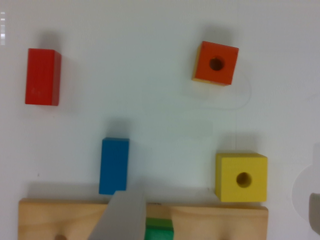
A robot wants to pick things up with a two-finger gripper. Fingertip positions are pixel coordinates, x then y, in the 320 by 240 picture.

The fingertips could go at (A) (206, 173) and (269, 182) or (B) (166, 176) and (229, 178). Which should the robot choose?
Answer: A

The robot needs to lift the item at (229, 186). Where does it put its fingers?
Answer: [[206, 174], [269, 174]]

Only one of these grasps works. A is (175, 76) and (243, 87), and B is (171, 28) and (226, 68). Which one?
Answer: A

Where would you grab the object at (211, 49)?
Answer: [[185, 60], [239, 71]]

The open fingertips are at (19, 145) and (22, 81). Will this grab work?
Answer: No

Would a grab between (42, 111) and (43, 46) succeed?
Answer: Yes

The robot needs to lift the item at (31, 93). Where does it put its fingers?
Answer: [[23, 77], [69, 81]]

